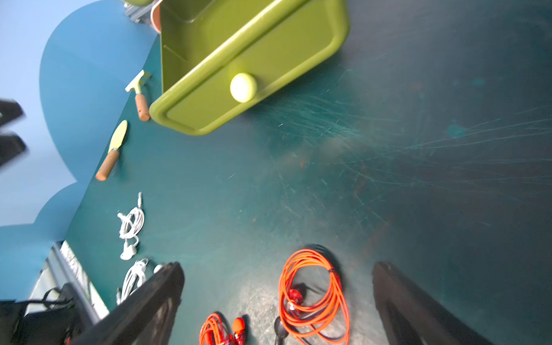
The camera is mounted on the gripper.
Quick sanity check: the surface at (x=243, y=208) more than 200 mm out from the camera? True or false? true
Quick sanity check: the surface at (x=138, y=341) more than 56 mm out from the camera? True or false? true
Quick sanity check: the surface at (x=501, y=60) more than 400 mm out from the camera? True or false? false
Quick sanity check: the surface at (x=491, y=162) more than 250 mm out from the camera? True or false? false
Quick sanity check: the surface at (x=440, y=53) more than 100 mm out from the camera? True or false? true
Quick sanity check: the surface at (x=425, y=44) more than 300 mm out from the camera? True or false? false
